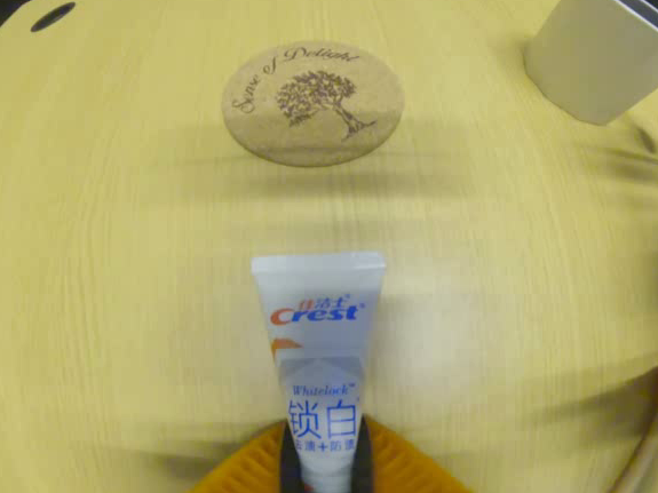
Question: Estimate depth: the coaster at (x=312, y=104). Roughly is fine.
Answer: About 8 inches

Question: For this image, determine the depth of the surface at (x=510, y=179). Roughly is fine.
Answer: About 7 inches

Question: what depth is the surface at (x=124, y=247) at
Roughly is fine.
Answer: About 7 inches

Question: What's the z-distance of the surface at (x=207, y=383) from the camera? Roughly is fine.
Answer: About 6 inches

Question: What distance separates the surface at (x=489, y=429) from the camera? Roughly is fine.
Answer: About 6 inches

